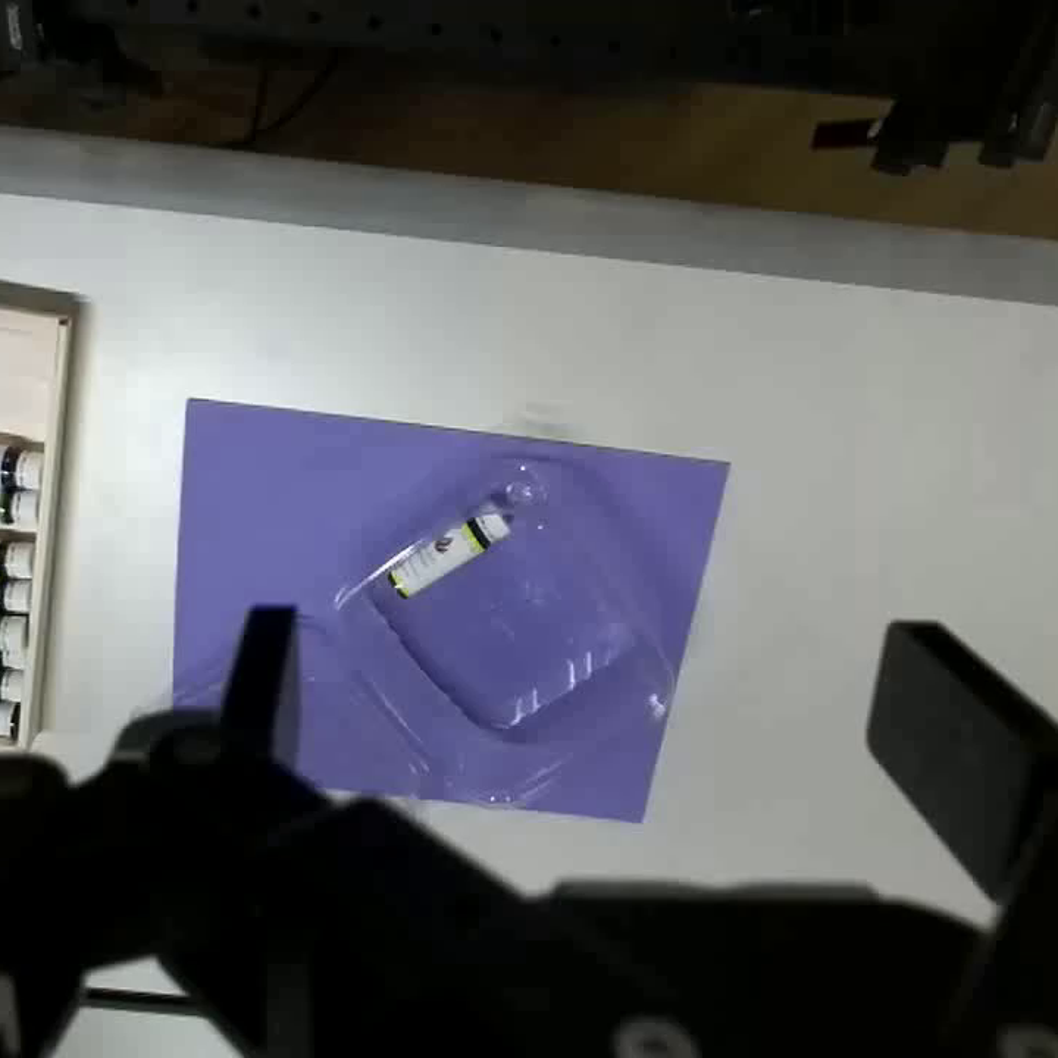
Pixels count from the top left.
the purple mat_width (centimetres) ... 32.9
the purple mat z distance from camera (centimetres) ... 66.0
Euclidean the white table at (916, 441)–the purple mat at (246, 498) (centimetres) ... 40.6
